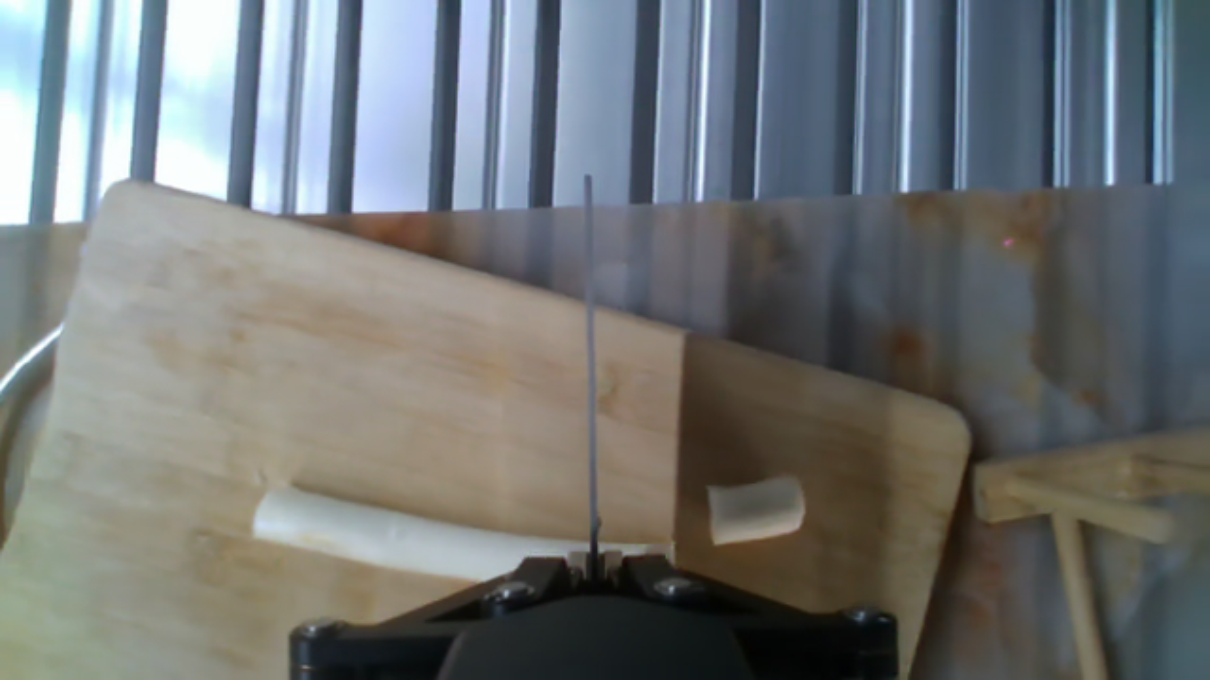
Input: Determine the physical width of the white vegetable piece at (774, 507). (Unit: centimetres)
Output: approx. 1.9 centimeters
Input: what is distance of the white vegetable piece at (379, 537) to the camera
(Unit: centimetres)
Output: approx. 30.0 centimeters
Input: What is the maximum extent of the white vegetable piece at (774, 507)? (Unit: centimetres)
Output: approx. 3.3 centimeters
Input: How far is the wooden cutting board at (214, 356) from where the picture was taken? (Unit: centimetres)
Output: approx. 31.7 centimeters
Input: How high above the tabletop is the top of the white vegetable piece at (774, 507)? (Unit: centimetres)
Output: approx. 2.3 centimeters
